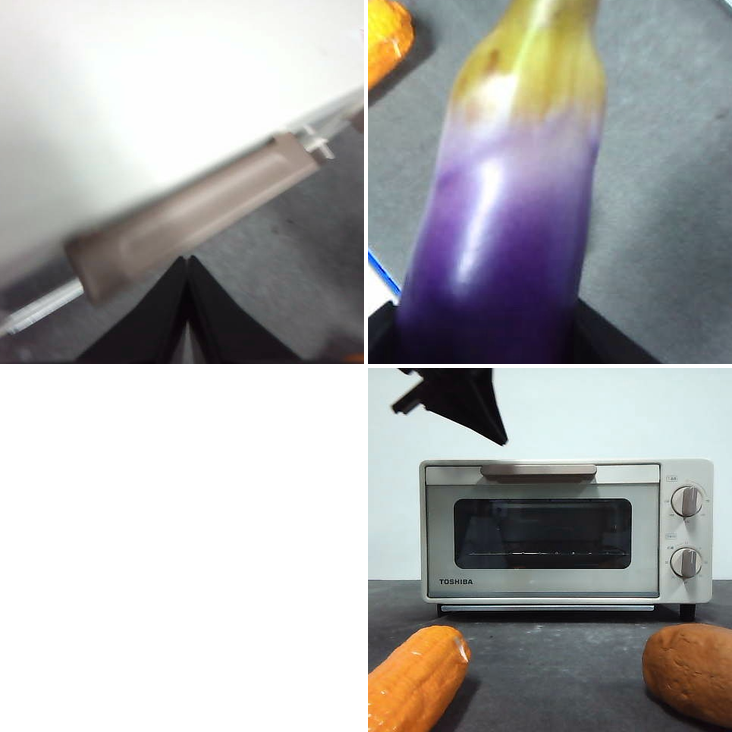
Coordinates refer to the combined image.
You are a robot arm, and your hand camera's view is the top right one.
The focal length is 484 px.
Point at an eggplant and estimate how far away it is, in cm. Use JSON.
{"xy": [503, 210], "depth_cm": 9.5}
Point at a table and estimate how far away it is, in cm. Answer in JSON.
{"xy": [685, 242], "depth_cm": 34.2}
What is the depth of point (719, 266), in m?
0.338
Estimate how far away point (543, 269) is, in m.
0.096
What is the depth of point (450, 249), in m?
0.096
